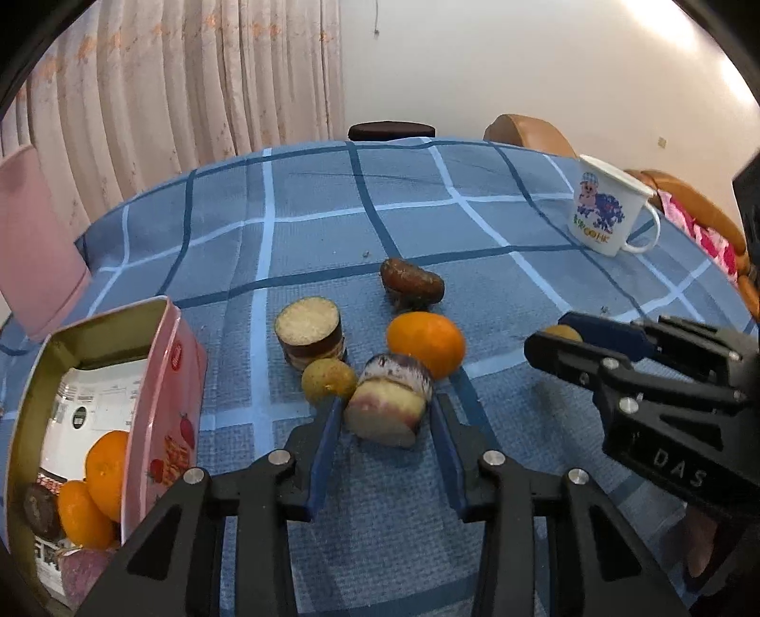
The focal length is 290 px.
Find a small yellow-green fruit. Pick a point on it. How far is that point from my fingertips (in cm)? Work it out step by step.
Where the fingertips would meet: pixel (382, 403), depth ≈ 13.1 cm
Small yellow-green fruit: pixel (329, 380), depth ≈ 12.6 cm
Forward = object depth - fingertip depth = 12.6 - 13.1 = -0.5 cm
Right of the fingertips ≈ -2.3 cm
Down from the fingertips ≈ -1.1 cm
Distance = √(forward² + right² + down²) = √((-0.5)² + (-2.3)² + (-1.1)²) = 2.6 cm
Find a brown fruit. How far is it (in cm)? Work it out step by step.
Pixel: (412, 284)
Opposite edges: (380, 276), (439, 301)
Size in pixels = √((439 - 380)² + (301 - 276)²) = 64 px
True size ≈ 3.9 cm
Depth = focal length · true size / size in pixels = 290 · 3.9 / 64 = 17.7 cm
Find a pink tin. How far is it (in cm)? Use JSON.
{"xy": [164, 380], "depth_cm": 10.5}
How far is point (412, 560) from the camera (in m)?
0.09
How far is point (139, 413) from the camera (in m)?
0.08
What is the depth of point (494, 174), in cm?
32.3
